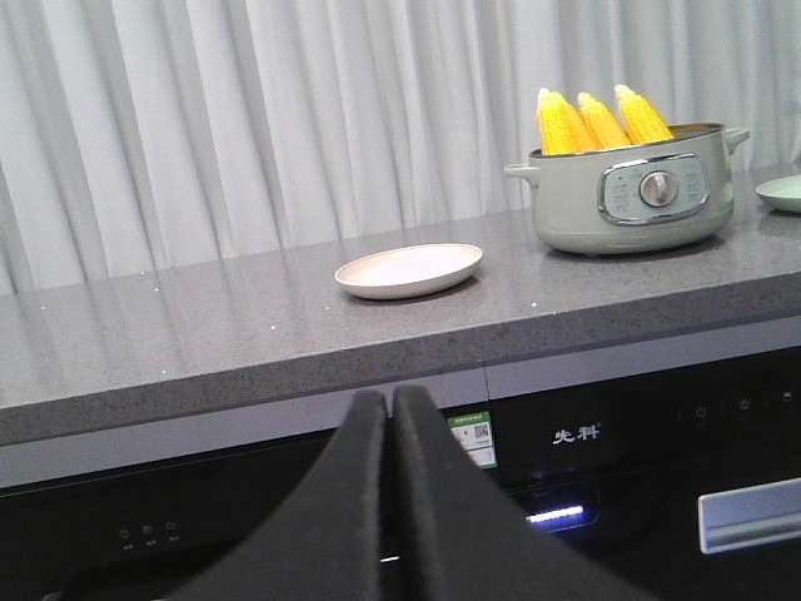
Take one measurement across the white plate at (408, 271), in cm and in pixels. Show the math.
True size ≈ 18.1 cm
Opposite edges: (341, 285), (481, 257)
Size in the image = √((481 - 341)² + (285 - 257)²) = 143 px
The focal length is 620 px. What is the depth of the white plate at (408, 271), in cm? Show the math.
Distance = focal length · true size / size in the image = 620 · 18.1 / 143 = 78.5 cm
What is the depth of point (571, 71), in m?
1.272
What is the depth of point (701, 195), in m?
0.748
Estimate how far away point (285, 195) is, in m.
1.218
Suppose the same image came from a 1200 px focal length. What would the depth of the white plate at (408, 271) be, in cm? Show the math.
Distance = focal length · true size / size in the image = 1200 · 18.1 / 143 = 151.9 cm
